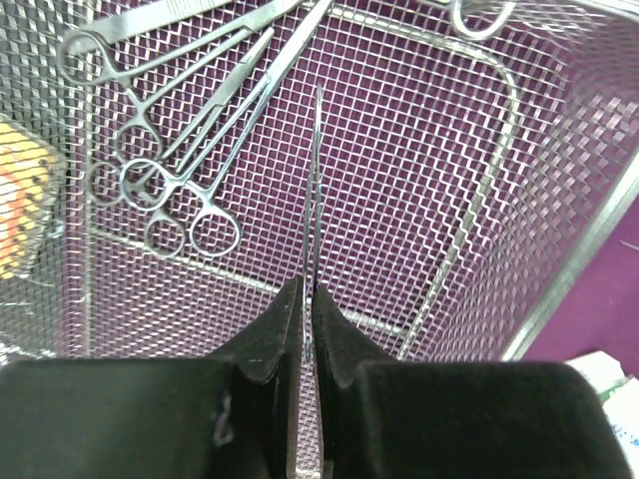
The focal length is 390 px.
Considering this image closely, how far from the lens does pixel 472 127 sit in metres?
0.180

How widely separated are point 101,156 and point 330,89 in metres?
0.134

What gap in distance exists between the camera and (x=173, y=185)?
0.685 ft

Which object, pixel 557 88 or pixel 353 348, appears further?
pixel 557 88

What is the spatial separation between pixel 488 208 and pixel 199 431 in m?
0.193

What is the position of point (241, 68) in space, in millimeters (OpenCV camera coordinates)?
(-33, -82, 183)

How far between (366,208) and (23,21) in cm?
19.0

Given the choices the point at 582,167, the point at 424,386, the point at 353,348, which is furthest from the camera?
the point at 582,167

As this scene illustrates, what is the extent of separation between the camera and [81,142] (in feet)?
0.705

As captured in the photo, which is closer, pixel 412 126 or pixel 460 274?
pixel 412 126

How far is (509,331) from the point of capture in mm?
160

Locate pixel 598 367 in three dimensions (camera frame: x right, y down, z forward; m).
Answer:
(0.165, 0.072, 0.222)

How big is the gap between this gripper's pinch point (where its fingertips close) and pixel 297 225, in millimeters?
72

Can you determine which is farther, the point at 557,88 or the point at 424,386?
the point at 557,88

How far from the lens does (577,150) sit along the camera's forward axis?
0.149m

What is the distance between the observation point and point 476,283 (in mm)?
205

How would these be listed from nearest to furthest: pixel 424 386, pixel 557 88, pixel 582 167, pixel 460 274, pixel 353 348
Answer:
pixel 424 386, pixel 353 348, pixel 582 167, pixel 557 88, pixel 460 274

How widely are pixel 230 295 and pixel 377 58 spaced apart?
0.515 feet

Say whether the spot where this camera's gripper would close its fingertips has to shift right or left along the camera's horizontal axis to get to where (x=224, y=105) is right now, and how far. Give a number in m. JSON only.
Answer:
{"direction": "left", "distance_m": 0.041}

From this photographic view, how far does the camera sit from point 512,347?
0.156m

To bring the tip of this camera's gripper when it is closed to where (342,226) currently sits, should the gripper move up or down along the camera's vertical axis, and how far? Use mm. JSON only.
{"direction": "up", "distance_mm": 28}

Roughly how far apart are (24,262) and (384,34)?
26.1 cm

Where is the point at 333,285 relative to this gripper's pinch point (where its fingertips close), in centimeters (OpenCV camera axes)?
(1.5, 0.7, 8.2)

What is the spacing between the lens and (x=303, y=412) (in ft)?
0.898

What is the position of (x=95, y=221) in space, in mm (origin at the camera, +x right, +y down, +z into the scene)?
(-132, -13, 237)

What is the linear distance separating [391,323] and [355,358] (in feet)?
0.537

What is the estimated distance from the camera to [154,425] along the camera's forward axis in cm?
3.0
